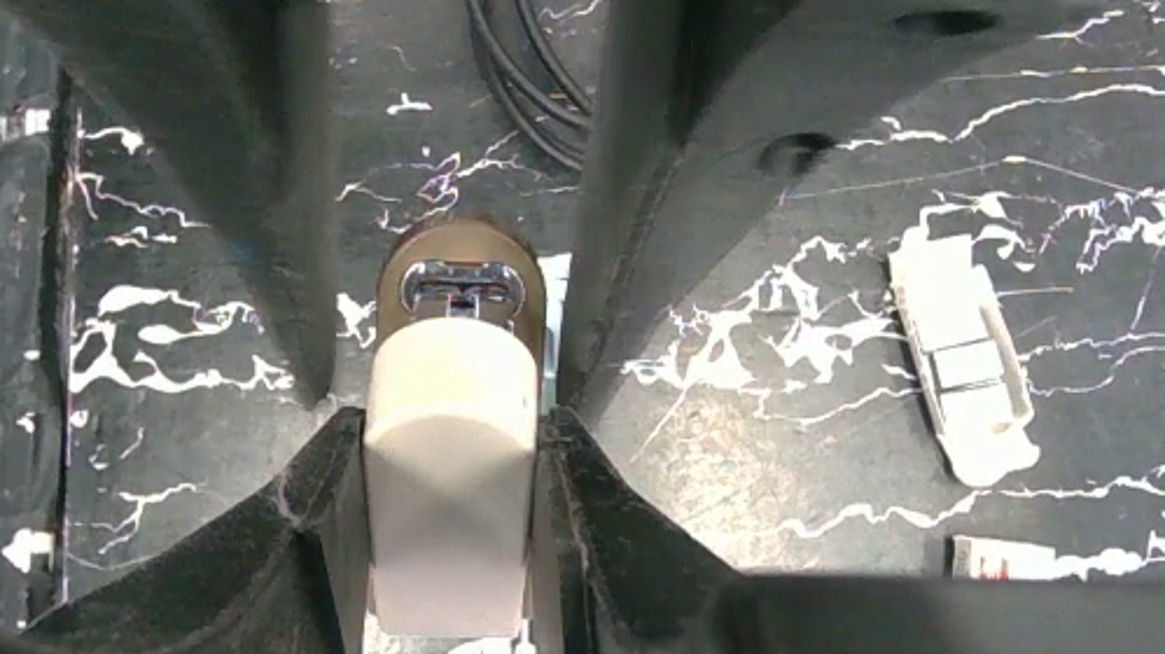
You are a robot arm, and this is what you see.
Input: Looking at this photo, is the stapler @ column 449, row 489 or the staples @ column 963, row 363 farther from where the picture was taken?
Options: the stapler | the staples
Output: the staples
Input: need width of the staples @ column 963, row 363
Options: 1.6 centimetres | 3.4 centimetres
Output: 3.4 centimetres
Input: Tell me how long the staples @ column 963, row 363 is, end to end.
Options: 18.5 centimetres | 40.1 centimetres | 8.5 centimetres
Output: 8.5 centimetres
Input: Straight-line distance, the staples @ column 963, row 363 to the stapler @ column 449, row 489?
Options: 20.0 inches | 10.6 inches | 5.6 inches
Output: 10.6 inches
